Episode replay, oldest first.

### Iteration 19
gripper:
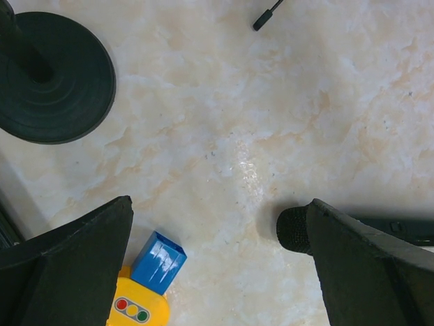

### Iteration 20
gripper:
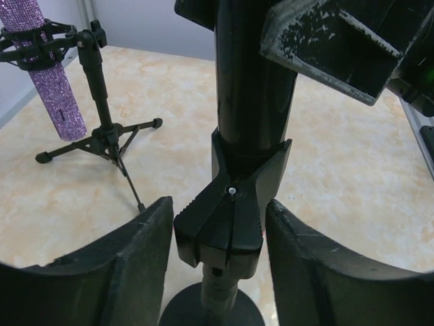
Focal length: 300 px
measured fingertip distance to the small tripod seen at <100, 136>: 30.1 cm.
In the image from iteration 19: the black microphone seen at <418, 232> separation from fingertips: 27.3 cm.
